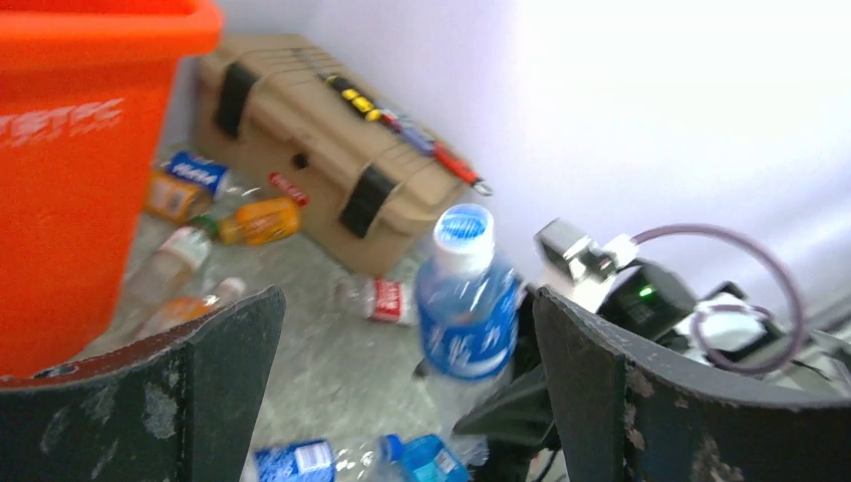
**Question:** What's the range from the camera to the orange bin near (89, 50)? Answer in centimeters.
**Answer:** The depth is 22.8 cm.

**Question:** What's the range from the camera to the blue-labelled bottle near (465, 286)? Answer in centimeters.
**Answer:** The depth is 23.5 cm.

**Question:** teleop check: sideways distance from claw to the blue-labelled bottle near (465, 286)? Answer in centimeters.
**Answer:** It comes to 2.8 cm to the right.

**Question:** Left/right offset of the orange bin with respect to the end effector? Answer in centimeters.
**Answer:** Best guess: 17.4 cm to the left.

